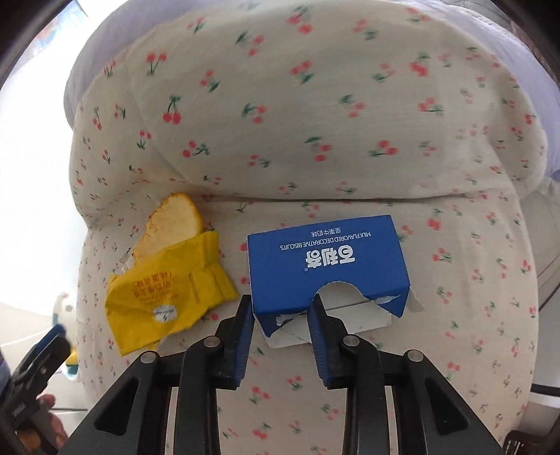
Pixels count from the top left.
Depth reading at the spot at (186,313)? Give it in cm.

Around 14.9 centimeters.

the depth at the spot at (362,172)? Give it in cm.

The camera is 13.0 centimeters from the spot at (362,172).

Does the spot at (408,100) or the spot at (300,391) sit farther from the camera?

The spot at (300,391), by depth.

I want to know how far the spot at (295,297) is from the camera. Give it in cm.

I'd estimate 10.9 centimeters.

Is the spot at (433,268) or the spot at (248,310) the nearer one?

The spot at (248,310) is closest.

